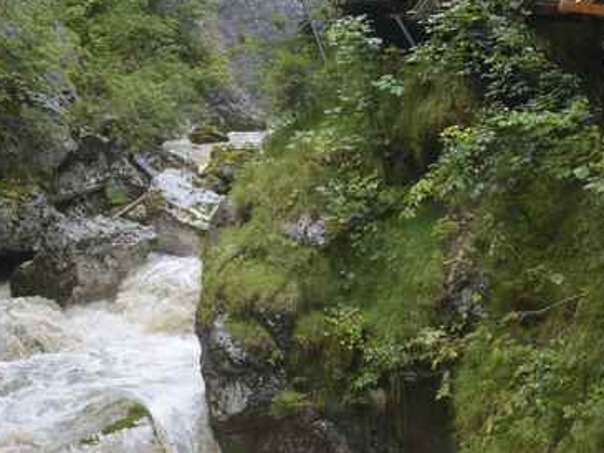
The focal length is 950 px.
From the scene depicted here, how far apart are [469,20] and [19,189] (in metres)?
10.7

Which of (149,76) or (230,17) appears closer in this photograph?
(149,76)

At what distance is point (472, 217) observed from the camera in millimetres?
10219

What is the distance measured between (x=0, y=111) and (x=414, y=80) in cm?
1015

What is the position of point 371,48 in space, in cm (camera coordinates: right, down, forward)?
(81, -215, 1197)

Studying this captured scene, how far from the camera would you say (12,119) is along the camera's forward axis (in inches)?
739

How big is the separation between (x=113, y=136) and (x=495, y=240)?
46.7 ft

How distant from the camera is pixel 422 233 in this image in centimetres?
1062

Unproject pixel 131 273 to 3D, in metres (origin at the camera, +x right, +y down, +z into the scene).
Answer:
(-3.27, 0.91, 17.91)

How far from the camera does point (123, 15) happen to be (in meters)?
25.8

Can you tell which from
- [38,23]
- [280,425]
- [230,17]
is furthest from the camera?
[230,17]

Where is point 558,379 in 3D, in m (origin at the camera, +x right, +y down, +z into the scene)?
(2.12, 1.29, 8.12)

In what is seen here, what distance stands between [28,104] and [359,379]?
11.8m

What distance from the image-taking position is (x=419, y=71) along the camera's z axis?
1124cm

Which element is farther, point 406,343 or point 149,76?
point 149,76

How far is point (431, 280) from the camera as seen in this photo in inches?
396

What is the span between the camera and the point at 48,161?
63.8ft

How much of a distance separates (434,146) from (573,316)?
3332 mm

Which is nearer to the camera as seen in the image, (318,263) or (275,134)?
(318,263)

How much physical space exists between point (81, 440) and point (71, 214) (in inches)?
383

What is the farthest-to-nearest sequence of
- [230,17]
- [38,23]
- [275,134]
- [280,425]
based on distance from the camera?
[230,17], [38,23], [275,134], [280,425]

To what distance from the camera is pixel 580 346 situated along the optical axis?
8207 millimetres

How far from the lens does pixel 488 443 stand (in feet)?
27.7
